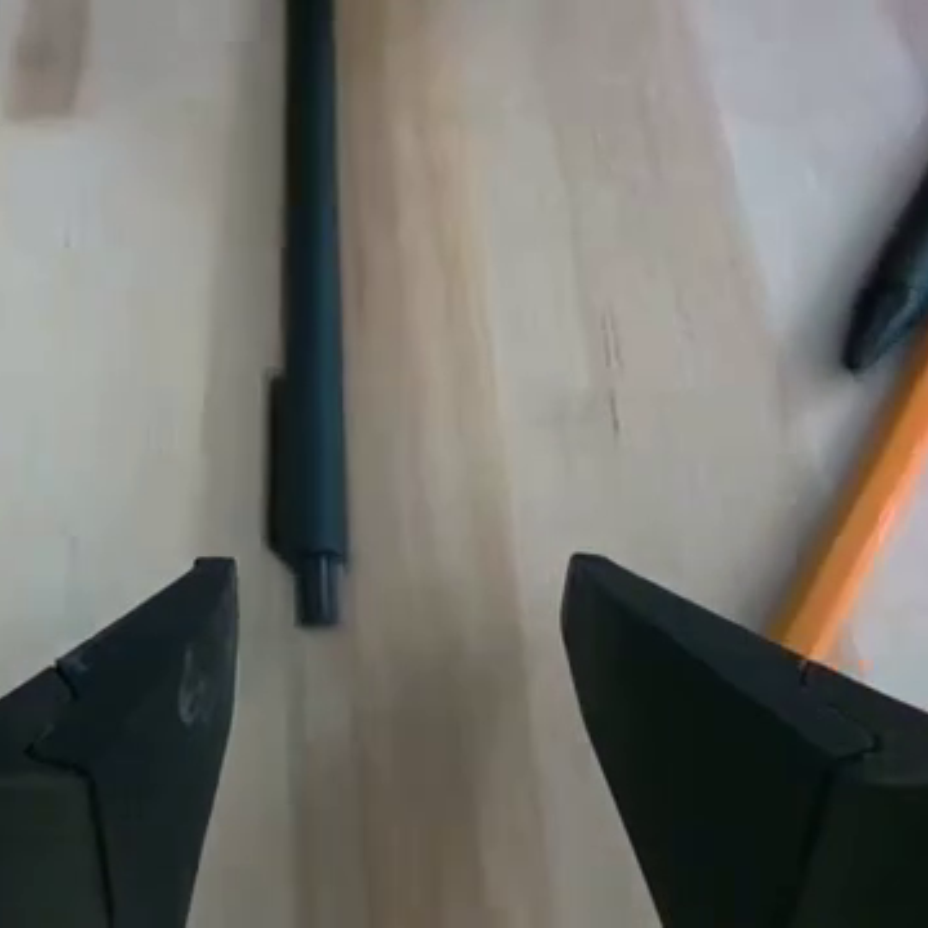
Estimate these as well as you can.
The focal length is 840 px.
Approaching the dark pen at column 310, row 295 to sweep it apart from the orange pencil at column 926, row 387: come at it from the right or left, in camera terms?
right
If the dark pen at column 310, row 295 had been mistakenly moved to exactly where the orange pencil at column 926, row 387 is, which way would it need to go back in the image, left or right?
left
